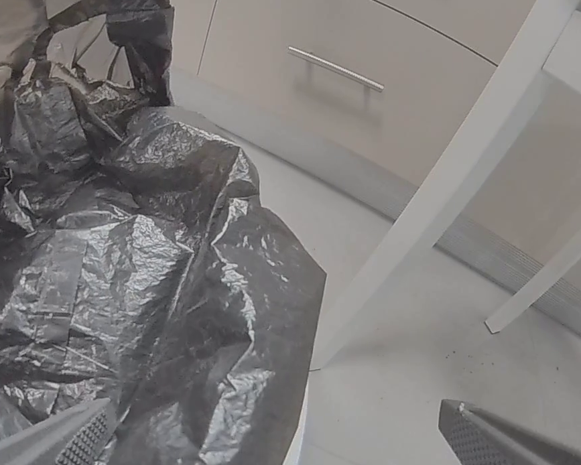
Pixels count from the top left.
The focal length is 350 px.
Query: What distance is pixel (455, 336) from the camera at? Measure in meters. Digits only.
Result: 0.505
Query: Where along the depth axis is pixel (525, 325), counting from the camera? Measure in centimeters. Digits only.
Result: 59.9
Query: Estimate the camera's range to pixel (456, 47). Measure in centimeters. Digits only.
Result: 43.0
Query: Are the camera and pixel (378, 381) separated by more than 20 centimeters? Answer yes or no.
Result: Yes.
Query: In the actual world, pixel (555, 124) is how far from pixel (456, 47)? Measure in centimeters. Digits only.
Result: 18.9
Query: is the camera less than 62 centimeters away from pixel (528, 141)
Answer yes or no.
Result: Yes.
